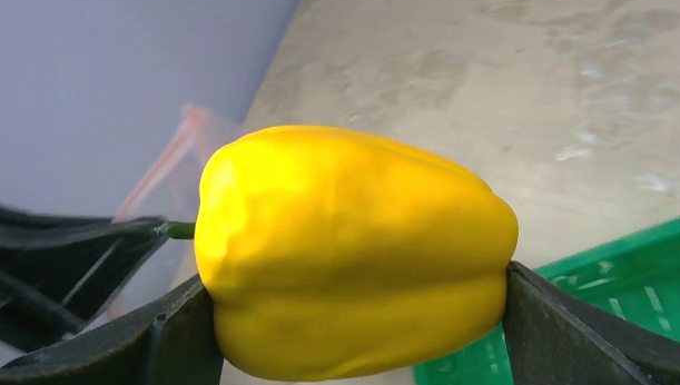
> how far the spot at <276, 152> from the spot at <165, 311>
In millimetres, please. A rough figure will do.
41 mm.
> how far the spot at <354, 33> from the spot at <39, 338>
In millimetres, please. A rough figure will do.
566 mm.
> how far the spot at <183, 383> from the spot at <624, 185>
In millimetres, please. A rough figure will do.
410 mm.
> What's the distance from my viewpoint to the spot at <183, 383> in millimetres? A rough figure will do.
97 mm.
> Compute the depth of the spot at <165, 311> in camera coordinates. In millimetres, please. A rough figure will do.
99 mm.
